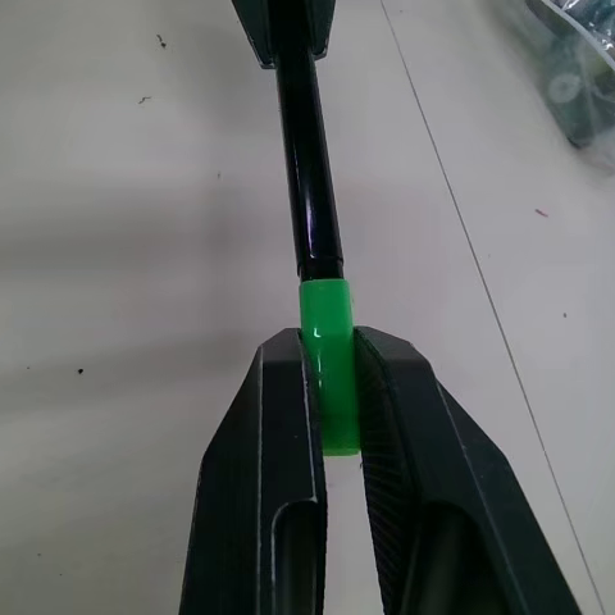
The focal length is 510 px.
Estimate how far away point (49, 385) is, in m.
0.164
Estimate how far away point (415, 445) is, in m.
0.064
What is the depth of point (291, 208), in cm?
11.2
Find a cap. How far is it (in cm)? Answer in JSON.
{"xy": [328, 372], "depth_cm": 9.4}
